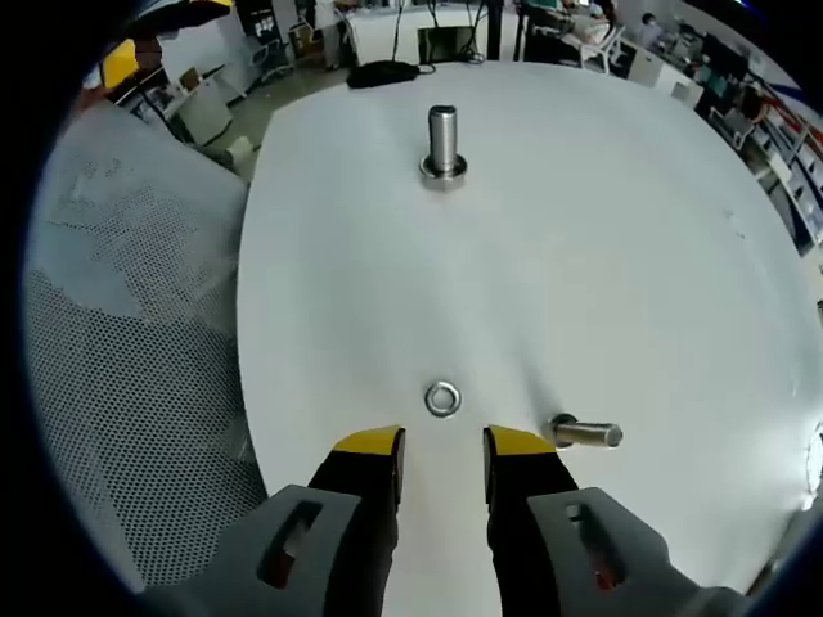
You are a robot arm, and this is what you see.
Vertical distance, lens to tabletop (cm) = 15.1
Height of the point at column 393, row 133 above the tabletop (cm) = 0.0
